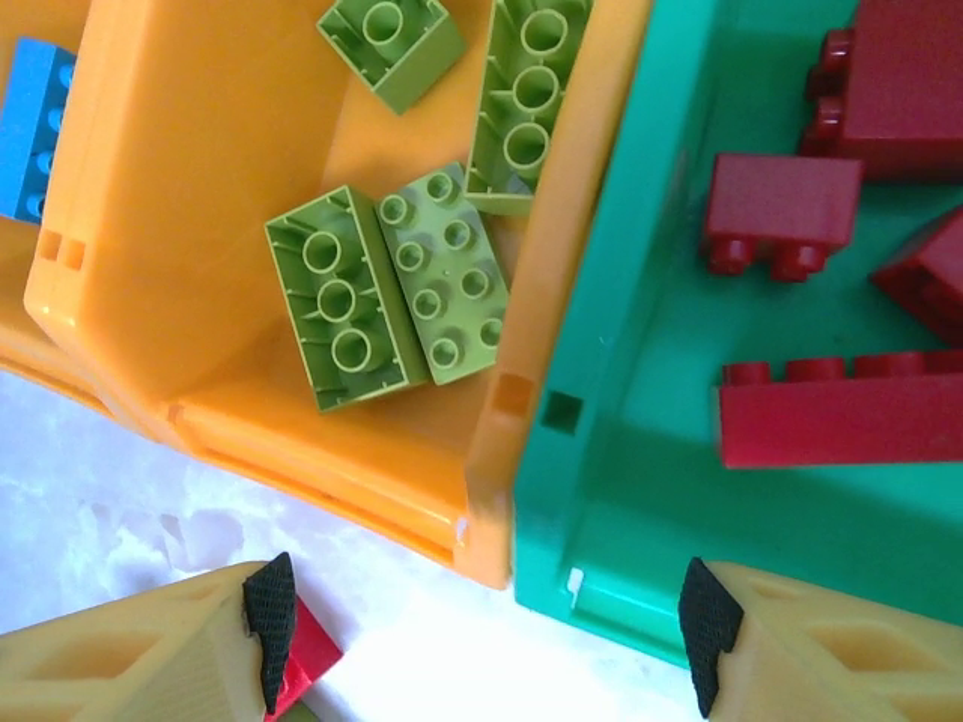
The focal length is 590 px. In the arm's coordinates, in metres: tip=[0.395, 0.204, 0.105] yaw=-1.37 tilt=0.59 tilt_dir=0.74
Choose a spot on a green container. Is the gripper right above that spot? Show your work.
Green container: pixel (626, 495)
Spot straight below the gripper: (527, 549)
Error right in the image ≈ 0.014 m
Error up in the image ≈ 0.001 m
Image right, in the arm's axes = (cos(yaw), sin(yaw)) = (cos(-1.37), sin(-1.37)) = (0.199, -0.980)
Image up, in the arm's axes = (-sin(yaw), cos(yaw)) = (0.980, 0.199)
Move = error right × image right + error up × image up = 0.014 × (0.199, -0.980) + 0.001 × (0.980, 0.199) = (0.004, -0.014) m
New position = tip + move = (0.395, 0.204) + (0.004, -0.014) = (0.399, 0.190) m
Length of the move = √(0.004² + (-0.014)²) = 0.015 m
Lined up (within 0.02 m)? 0.015 < 0.02, so yes
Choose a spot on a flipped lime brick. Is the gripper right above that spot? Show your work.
Flipped lime brick: pixel (346, 304)
Spot straight below the gripper: (527, 549)
Error right in the image ≈ -0.069 m
Error up in the image ≈ 0.059 m
Image right, in the arm's axes = (cos(yaw), sin(yaw)) = (cos(-1.37), sin(-1.37)) = (0.199, -0.980)
Image up, in the arm's axes = (-sin(yaw), cos(yaw)) = (0.980, 0.199)
Move = error right × image right + error up × image up = -0.069 × (0.199, -0.980) + 0.059 × (0.980, 0.199) = (0.044, 0.079) m
New position = tip + move = (0.395, 0.204) + (0.044, 0.079) = (0.439, 0.283) m
Length of the move = √(0.044² + 0.079²) = 0.090 m
Lined up (within 0.02 m)? 0.090 ≥ 0.02, so no
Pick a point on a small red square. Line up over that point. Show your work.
Small red square: pixel (780, 209)
Spot straight below the gripper: (527, 549)
Error right in the image ≈ 0.052 m
Error up in the image ≈ 0.073 m
Image right, in the arm's axes = (cos(yaw), sin(yaw)) = (cos(-1.37), sin(-1.37)) = (0.199, -0.980)
Image up, in the arm's axes = (-sin(yaw), cos(yaw)) = (0.980, 0.199)
Move = error right × image right + error up × image up = 0.052 × (0.199, -0.980) + 0.073 × (0.980, 0.199) = (0.082, -0.036) m
New position = tip + move = (0.395, 0.204) + (0.082, -0.036) = (0.477, 0.168) m
Length of the move = √(0.082² + (-0.036)²) = 0.090 m
Lined up already (within 0.02 m)? 0.090 ≥ 0.02, so no
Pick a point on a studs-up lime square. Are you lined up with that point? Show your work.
Studs-up lime square: pixel (449, 274)
Spot straight below the gripper: (527, 549)
Error right in the image ≈ -0.037 m
Error up in the image ≈ 0.068 m
Image right, in the arm's axes = (cos(yaw), sin(yaw)) = (cos(-1.37), sin(-1.37)) = (0.199, -0.980)
Image up, in the arm's axes = (-sin(yaw), cos(yaw)) = (0.980, 0.199)
Move = error right × image right + error up × image up = -0.037 × (0.199, -0.980) + 0.068 × (0.980, 0.199) = (0.059, 0.050) m
New position = tip + move = (0.395, 0.204) + (0.059, 0.050) = (0.454, 0.254) m
Length of the move = √(0.059² + 0.050²) = 0.077 m
Lined up (within 0.02 m)? 0.077 ≥ 0.02, so no
